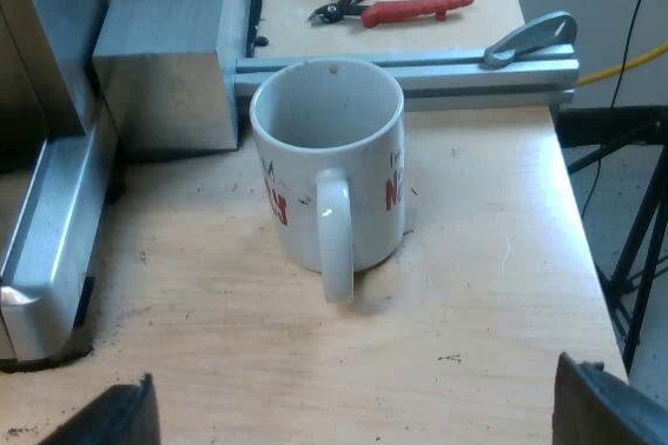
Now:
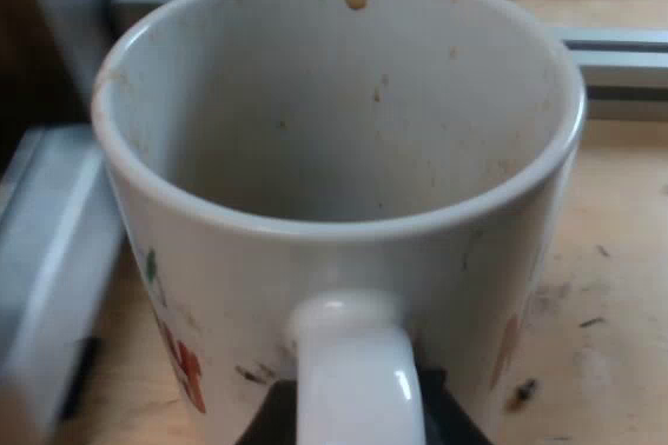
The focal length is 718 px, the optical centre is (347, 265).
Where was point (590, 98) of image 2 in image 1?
[407, 98]
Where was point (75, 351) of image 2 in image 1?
[84, 275]
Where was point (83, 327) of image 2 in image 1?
[87, 260]
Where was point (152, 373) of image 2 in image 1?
[131, 294]
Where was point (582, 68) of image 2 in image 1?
[399, 79]
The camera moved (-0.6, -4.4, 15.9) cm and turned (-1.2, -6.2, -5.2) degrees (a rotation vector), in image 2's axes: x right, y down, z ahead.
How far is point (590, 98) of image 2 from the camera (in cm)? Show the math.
In image 1: (407, 98)
Lens distortion: small
Corrected for the turn = (407, 98) rotated by (1.2, 6.2, 5.2) degrees = (503, 89)
Parallax in x = 503 − 590 = -87 px
Pixels from centre = 503 − 347 = 156 px
Depth = (focal length × move right − pixels from centre × move ahead) ÷ parallax = (718 × (-0.6) − 156 × 15.9) ÷ (-87) = (-430.8 − 2480.4) ÷ (-87) = -2911.2 ÷ (-87) = 33.5 cm
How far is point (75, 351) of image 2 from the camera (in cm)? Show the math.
In image 1: (84, 275)
Lens distortion: small
Corrected for the turn = (84, 275) rotated by (1.2, 6.2, 5.2) degrees = (170, 240)
Parallax in y = 240 − 351 = -111 px
Pixels from centre = 240 − 265 = -25 px
Depth = (focal length × move down − pixels from centre × move ahead) ÷ parallax = (718 × (-4.4) − (-25) × 15.9) ÷ (-111) = (-3159.2 − (-397.5)) ÷ (-111) = -2761.7 ÷ (-111) = 24.9 cm
